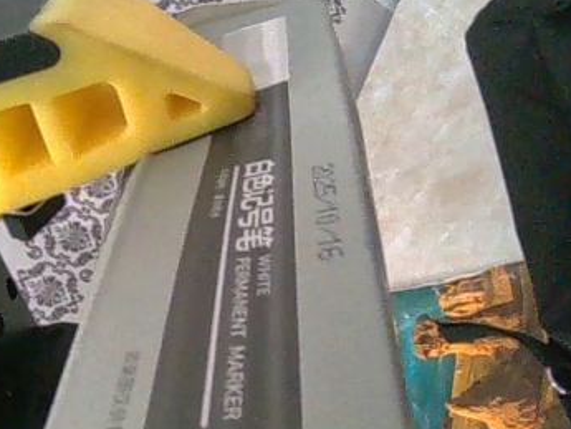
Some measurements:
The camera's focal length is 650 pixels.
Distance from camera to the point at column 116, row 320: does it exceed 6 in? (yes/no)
No

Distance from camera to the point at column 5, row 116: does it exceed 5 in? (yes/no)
No

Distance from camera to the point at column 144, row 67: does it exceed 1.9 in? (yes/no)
Yes

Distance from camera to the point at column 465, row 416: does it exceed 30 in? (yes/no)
No

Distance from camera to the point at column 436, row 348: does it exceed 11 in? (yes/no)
Yes

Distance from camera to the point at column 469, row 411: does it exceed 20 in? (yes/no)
No

